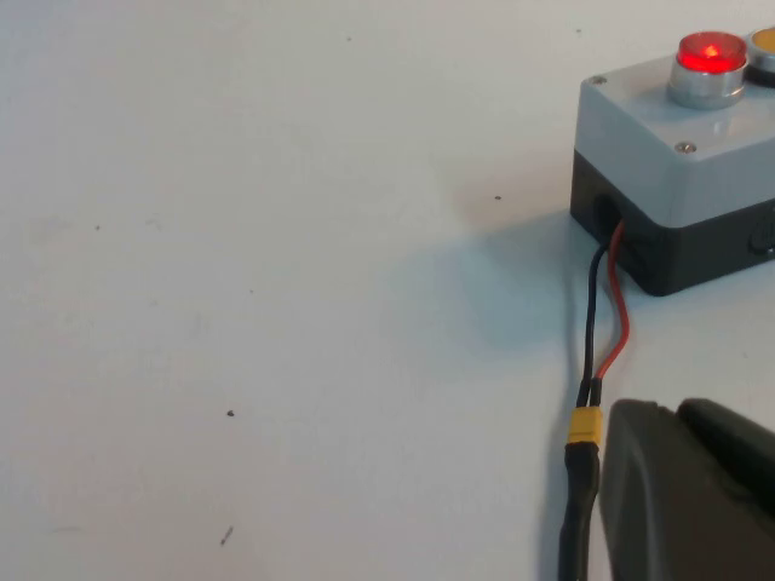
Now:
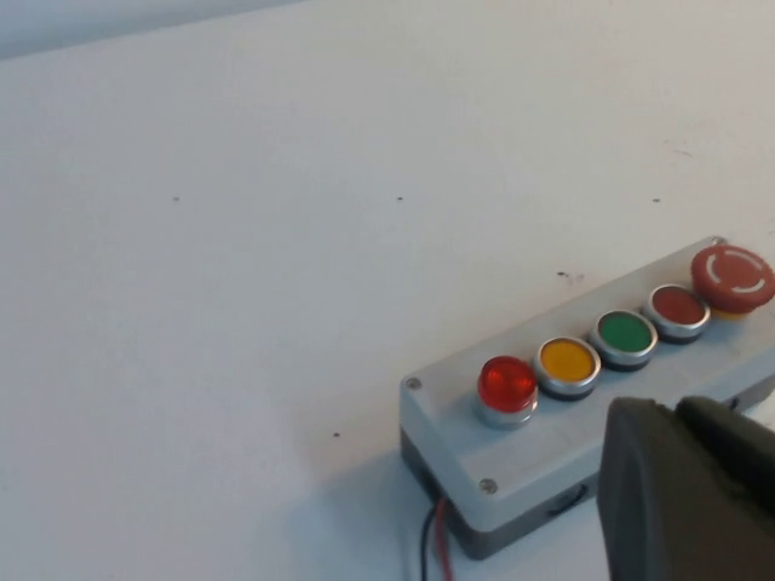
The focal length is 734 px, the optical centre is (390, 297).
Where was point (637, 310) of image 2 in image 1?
out of view
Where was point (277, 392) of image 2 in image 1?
[439, 168]
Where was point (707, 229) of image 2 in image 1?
out of view
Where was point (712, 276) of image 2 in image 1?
out of view
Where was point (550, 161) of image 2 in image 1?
out of view
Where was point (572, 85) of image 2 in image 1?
out of view
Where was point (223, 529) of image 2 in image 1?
[373, 265]
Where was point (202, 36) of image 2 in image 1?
out of view
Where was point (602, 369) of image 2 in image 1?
out of view
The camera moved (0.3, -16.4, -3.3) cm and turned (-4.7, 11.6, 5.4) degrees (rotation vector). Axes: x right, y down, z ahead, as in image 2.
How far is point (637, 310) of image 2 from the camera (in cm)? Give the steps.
Same point in image 1: out of view, so can't triangulate
Estimated depth ≈ 36.5 cm
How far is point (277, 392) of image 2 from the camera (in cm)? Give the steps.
Same point in image 1: (439, 168)
Lens distortion: small
Without the rotation = (439, 168) rotated by (4.7, -11.6, -5.4) degrees = (274, 106)
Parallax in y = 106 - 392 = -286 px
Pixels from centre = 106 - 297 = -191 px
Depth = (focal length * move down - pixels from centre * move ahead) / parallax = (734 * (-16.4) - (-191) * (-3.3)) / (-286) = (-12037.6 - 630.3) / (-286) = -12667.9 / (-286) = 44.3 cm
